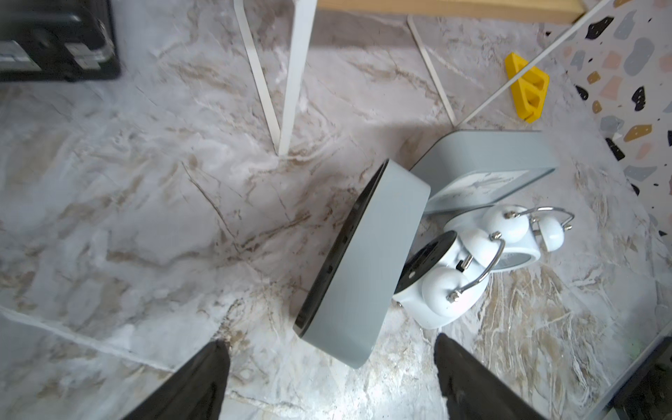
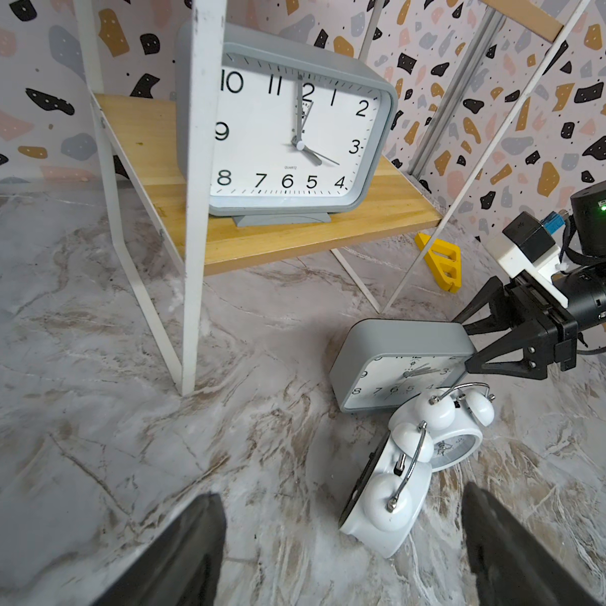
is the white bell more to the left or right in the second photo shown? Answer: right
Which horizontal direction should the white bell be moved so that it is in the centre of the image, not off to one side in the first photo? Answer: left
